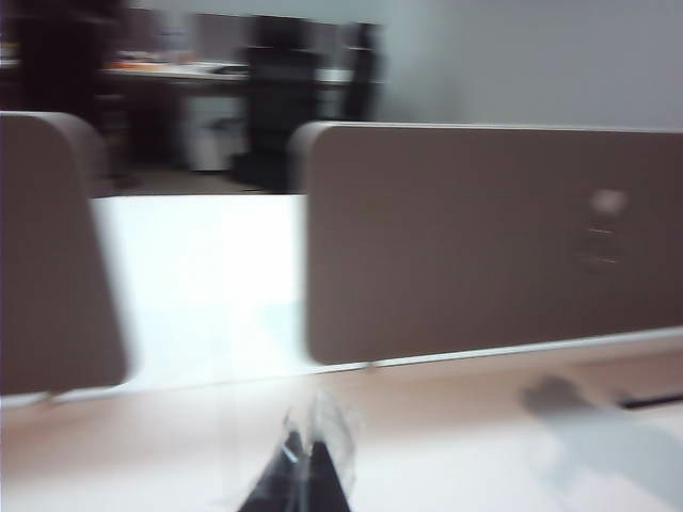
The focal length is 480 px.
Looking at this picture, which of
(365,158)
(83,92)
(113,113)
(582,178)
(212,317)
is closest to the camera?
(365,158)

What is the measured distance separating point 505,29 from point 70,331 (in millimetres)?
2335

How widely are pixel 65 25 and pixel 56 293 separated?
8.916 feet

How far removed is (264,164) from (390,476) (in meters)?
2.291

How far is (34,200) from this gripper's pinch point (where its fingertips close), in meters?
0.462

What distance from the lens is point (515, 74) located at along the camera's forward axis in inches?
87.39

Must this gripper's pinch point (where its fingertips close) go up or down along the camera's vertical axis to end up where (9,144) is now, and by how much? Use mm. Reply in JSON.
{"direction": "up", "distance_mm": 136}

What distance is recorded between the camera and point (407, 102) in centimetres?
341.5

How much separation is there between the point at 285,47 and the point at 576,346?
7.661 ft

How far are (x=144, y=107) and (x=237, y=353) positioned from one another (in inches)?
124.46

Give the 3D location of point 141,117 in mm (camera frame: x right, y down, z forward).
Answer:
(-1446, -966, 3368)

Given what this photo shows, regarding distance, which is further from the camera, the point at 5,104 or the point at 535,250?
the point at 5,104

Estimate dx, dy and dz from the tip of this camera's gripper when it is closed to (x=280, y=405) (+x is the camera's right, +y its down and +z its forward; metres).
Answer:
(-0.079, 0.148, 0.513)

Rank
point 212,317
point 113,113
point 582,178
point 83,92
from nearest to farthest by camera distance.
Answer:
point 582,178, point 212,317, point 83,92, point 113,113

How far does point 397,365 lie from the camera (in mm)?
696

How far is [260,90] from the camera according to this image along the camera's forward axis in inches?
104.71

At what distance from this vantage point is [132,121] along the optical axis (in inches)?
132.84

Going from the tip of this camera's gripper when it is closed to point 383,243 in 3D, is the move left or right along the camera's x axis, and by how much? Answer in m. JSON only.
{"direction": "right", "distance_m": 0.048}

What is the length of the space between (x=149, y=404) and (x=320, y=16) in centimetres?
374.6

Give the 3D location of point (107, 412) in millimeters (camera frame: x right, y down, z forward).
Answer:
(-290, 185, 581)

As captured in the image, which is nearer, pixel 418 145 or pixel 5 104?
pixel 418 145

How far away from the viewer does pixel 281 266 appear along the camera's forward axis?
92.9 centimetres

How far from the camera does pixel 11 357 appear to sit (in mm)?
521

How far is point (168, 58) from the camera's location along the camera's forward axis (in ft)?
11.387

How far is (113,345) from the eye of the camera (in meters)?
0.552

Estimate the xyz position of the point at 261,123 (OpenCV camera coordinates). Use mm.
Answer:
(-499, -756, 2731)

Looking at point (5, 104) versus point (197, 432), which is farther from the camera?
point (5, 104)
